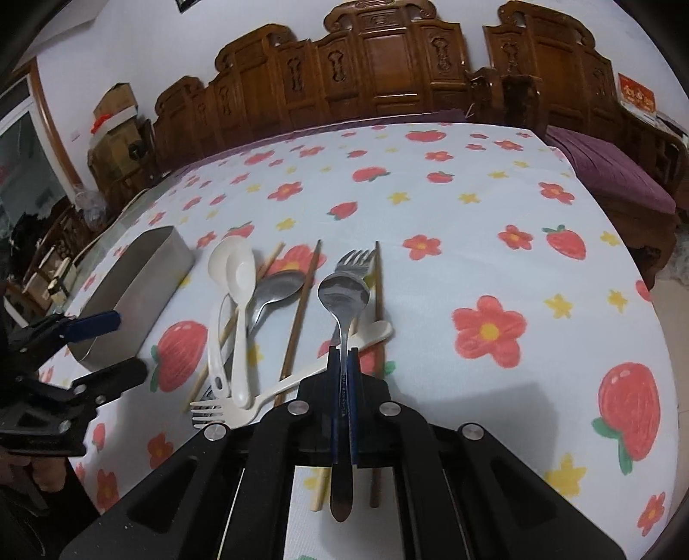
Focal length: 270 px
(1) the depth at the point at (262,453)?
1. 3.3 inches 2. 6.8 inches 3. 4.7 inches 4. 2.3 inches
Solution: 4
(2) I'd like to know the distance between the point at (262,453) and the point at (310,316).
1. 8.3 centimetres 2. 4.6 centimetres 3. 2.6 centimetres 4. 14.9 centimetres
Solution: 4
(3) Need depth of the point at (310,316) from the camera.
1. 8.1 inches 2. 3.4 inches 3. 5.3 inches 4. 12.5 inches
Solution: 1
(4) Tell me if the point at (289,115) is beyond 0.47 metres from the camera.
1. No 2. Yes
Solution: 2
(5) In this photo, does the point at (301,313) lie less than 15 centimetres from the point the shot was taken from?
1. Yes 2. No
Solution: 2
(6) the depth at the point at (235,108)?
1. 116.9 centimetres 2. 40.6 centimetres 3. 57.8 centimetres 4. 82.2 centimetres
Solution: 1
